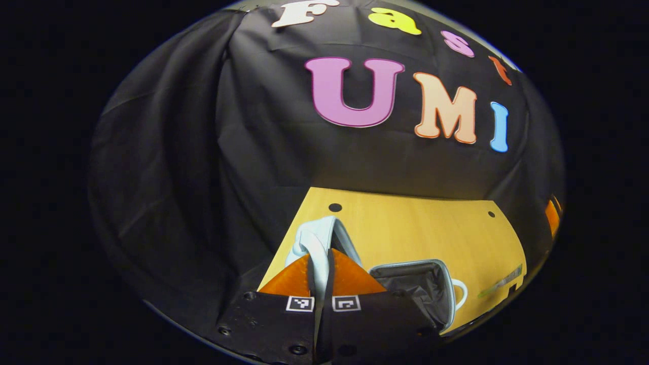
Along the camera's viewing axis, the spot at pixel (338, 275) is 3.7 inches out.
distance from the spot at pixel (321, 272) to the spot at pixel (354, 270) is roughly 1.0 inches
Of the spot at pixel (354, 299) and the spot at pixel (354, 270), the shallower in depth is the spot at pixel (354, 299).
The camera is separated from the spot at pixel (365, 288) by 3.1 inches.
